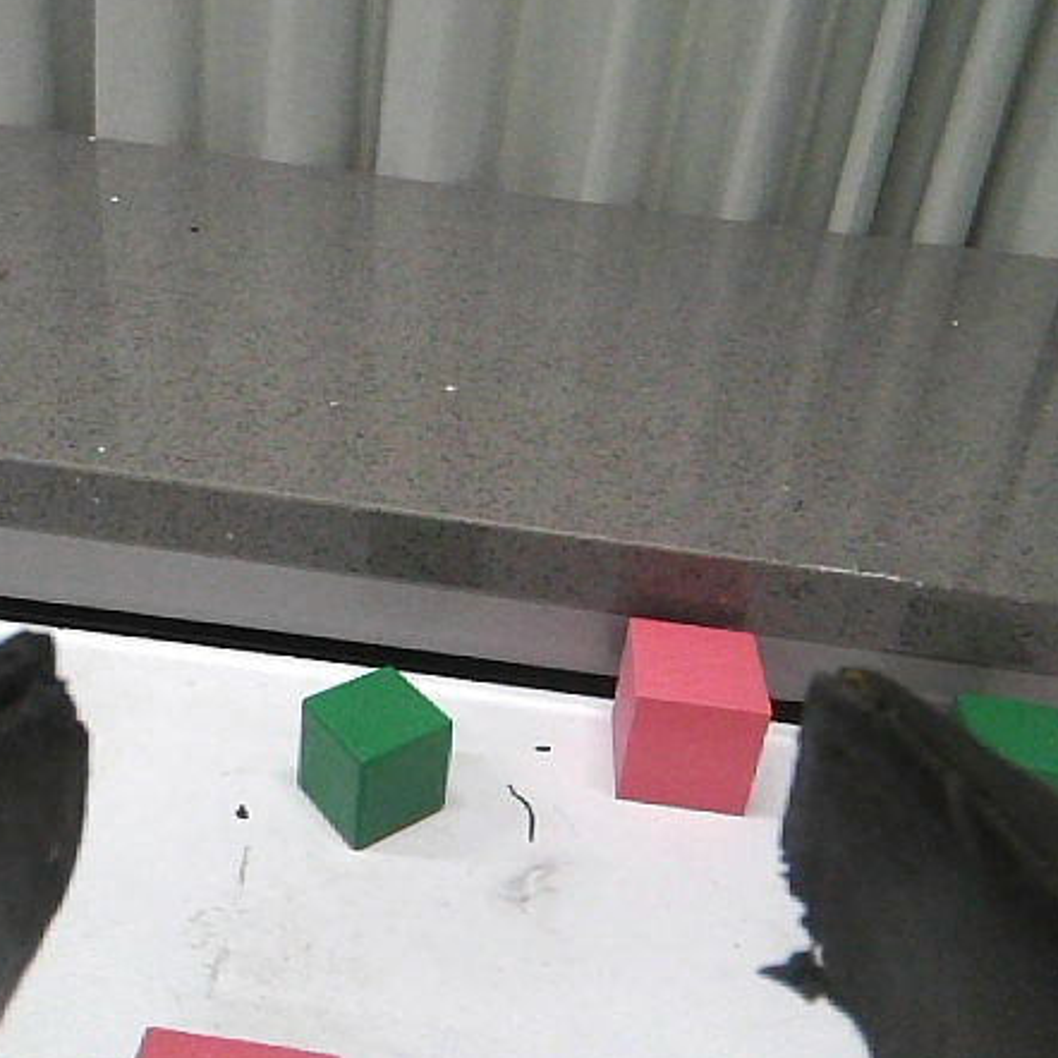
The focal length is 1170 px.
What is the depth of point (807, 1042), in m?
0.44
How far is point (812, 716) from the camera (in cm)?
10.8
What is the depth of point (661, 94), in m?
1.09
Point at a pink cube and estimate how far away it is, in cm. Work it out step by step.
Position in the image: (690, 702)
Edges: (678, 806), (704, 628)
Size in pixels = √((704 - 678)² + (806 - 628)²) = 180 px
Physical size ≈ 8.2 cm
Distance from the camera = focal length × physical size / size in pixels = 1170 × 8.2 / 180 = 53.3 cm
